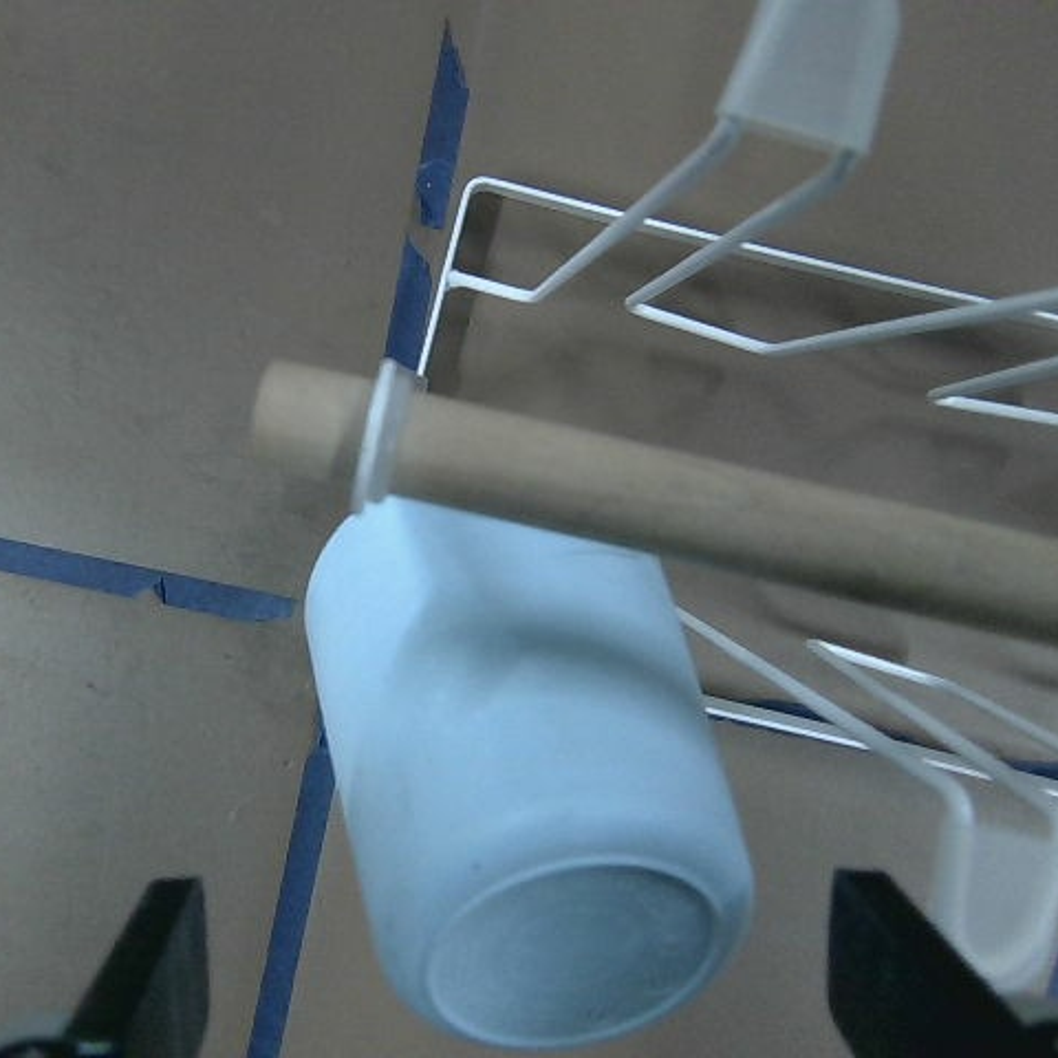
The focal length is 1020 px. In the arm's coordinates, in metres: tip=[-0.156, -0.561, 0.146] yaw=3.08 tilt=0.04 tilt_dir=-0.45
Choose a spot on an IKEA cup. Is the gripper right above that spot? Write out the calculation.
IKEA cup: pixel (552, 860)
Going straight down, the gripper lands at: (513, 905)
Offset right in the picture ≈ 0.005 m
Offset up in the picture ≈ 0.015 m
Picture right, in the arm's axes = (cos(yaw), sin(yaw)) = (cos(3.08), sin(3.08)) = (-0.998, 0.062)
Picture up, in the arm's axes = (-sin(yaw), cos(yaw)) = (-0.062, -0.998)
Move = offset right × picture right + offset up × picture up = 0.005 × (-0.998, 0.062) + 0.015 × (-0.062, -0.998) = (-0.006, -0.015) m
New position = tip + move = (-0.156, -0.561) + (-0.006, -0.015) = (-0.162, -0.576) m
Length of the move = √((-0.006)² + (-0.015)²) = 0.016 m
Lined up (within 0.02 m)? 0.016 < 0.02, so yes
